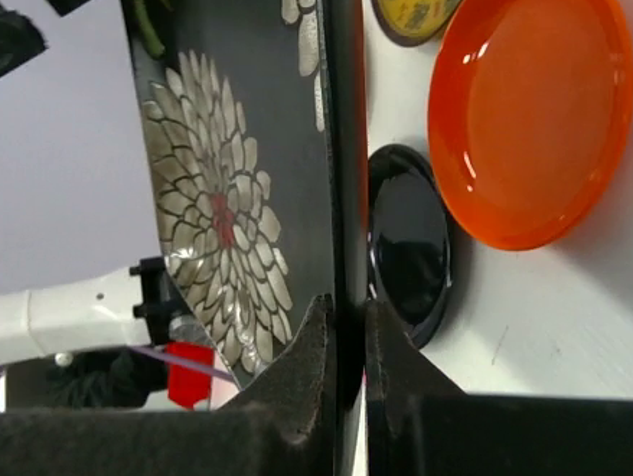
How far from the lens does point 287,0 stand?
13.1 centimetres

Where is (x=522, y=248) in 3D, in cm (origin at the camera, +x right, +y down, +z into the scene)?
(10.4, 0.5, 27.8)

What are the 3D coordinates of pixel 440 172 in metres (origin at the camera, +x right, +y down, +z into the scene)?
(0.077, -0.040, 0.344)

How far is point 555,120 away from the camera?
0.886ft

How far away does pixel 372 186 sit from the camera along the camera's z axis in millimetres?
439

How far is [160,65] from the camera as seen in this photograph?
0.239 meters

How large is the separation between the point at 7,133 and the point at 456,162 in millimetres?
627

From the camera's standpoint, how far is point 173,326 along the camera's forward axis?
1.768 ft

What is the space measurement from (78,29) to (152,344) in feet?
1.321

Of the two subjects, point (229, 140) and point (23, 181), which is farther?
point (23, 181)

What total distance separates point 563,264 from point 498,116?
3.57 inches

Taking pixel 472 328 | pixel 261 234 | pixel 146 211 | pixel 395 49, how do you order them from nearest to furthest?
pixel 261 234
pixel 472 328
pixel 395 49
pixel 146 211

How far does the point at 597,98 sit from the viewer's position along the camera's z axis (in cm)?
24.6

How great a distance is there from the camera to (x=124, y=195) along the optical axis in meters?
0.828

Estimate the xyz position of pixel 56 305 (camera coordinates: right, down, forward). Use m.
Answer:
(-0.232, 0.060, 0.525)

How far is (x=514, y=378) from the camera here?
1.031ft

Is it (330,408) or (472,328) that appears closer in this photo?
(330,408)

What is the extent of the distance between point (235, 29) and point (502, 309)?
0.741 feet

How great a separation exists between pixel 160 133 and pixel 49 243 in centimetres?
65.5

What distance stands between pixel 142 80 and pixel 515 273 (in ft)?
0.706

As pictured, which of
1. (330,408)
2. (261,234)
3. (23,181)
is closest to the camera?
(330,408)

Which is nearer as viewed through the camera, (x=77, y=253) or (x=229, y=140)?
(x=229, y=140)

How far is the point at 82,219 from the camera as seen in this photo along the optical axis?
0.830 meters
